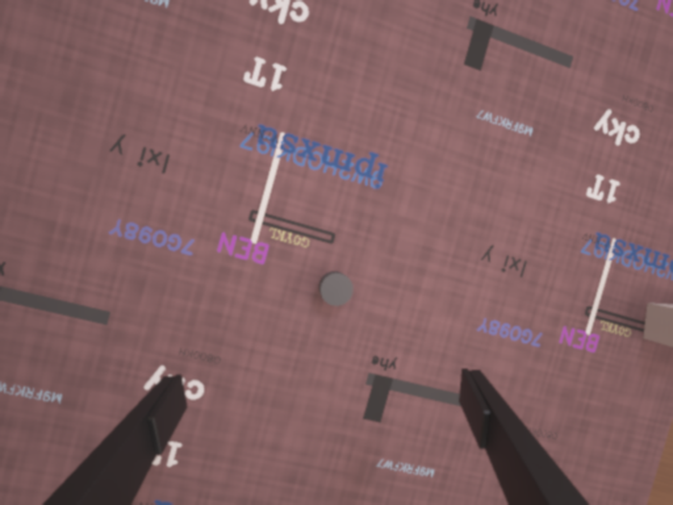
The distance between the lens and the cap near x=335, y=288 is 0.215 m.
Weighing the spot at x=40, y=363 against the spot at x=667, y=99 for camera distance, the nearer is the spot at x=40, y=363.
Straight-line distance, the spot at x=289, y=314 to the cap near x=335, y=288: 0.033 m.
